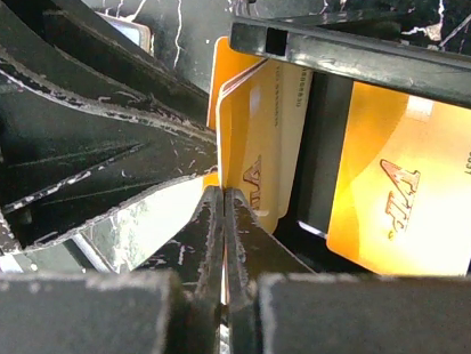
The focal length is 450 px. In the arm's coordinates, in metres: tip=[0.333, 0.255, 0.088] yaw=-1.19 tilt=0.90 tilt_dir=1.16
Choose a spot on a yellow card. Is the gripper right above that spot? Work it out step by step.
Yellow card: pixel (421, 158)
Where the gripper would land: (324, 154)
Offset right in the image ≈ 0.042 m
Offset up in the image ≈ 0.008 m
Image right, in the arm's axes = (cos(yaw), sin(yaw)) = (cos(-1.19), sin(-1.19)) = (0.372, -0.928)
Image up, in the arm's axes = (-sin(yaw), cos(yaw)) = (0.928, 0.372)
Move = offset right · image right + offset up · image up = 0.042 · (0.372, -0.928) + 0.008 · (0.928, 0.372) = (0.023, -0.036) m
Goal = tip + move = (0.333, 0.255) + (0.023, -0.036) = (0.356, 0.219) m
Length of the move = √(0.023² + (-0.036)²) = 0.043 m
Lined up (within 0.02 m)? 0.043 ≥ 0.02, so no
